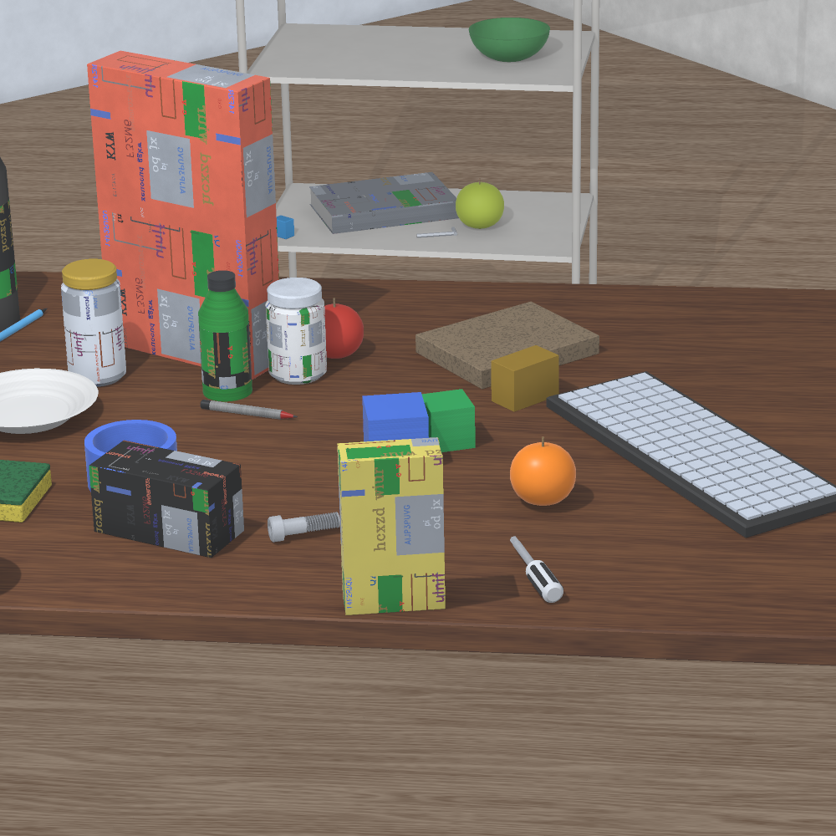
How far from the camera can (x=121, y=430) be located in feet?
8.59

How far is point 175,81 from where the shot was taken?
2730 millimetres

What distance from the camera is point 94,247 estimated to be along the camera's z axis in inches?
197.70

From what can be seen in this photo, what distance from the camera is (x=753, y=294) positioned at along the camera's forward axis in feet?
9.93

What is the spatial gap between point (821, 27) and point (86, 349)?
325.3cm

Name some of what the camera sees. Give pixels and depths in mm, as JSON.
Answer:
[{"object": "box", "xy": [183, 195], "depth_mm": 2783}]

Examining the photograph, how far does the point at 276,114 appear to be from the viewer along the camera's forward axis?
5.77 m

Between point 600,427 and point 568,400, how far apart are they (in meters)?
0.07

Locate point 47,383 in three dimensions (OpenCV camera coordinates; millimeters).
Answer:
(-406, -38, 2799)

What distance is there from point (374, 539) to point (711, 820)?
3.377 feet

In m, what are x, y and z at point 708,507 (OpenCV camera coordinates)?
(0.285, 0.087, 2.506)

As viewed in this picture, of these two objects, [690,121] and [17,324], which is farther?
[690,121]

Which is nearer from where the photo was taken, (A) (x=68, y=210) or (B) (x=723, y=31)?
(A) (x=68, y=210)

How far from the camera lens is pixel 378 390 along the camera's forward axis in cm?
279.4

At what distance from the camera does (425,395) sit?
266.6cm

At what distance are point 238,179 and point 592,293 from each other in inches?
20.25

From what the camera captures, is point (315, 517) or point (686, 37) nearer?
point (315, 517)

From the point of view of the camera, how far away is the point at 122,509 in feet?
8.12
